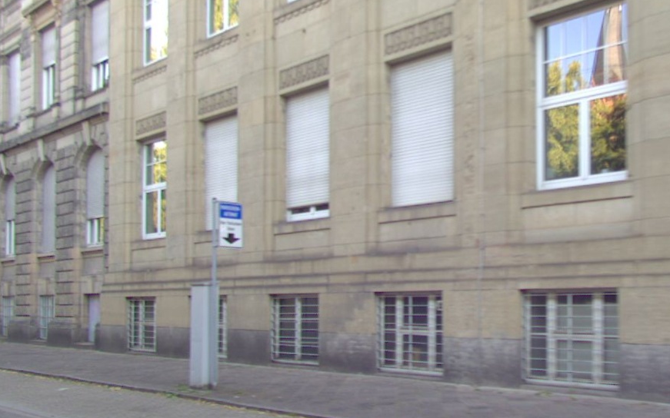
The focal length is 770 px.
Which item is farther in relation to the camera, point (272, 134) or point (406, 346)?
point (272, 134)

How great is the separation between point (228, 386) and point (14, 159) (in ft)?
60.5

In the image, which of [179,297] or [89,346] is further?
[89,346]

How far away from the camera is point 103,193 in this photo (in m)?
23.2

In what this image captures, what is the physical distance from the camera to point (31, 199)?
27.6 metres

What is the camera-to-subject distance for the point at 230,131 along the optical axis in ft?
61.5

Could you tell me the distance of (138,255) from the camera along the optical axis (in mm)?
21420

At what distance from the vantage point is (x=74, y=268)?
81.0ft

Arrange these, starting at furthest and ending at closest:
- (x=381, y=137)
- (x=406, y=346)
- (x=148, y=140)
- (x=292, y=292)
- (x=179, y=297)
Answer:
(x=148, y=140)
(x=179, y=297)
(x=292, y=292)
(x=381, y=137)
(x=406, y=346)

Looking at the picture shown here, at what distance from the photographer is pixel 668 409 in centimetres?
924

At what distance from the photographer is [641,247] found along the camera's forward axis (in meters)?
9.91

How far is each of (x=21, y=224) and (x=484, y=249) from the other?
2055cm

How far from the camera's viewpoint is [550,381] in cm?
1174

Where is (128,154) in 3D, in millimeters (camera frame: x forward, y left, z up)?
(22093, 5509, 1379)

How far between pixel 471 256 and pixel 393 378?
278cm

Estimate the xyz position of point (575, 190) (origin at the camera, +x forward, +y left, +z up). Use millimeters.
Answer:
(10974, -3522, 270)

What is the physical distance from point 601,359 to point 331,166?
683cm

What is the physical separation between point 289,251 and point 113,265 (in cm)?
780

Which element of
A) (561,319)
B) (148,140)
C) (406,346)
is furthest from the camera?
(148,140)

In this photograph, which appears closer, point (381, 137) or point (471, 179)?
point (471, 179)

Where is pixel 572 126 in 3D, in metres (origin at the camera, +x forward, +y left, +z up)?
(13.65, -4.31, 1.47)

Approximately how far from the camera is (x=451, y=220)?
12.8 metres

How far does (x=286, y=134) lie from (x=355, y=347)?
5215mm
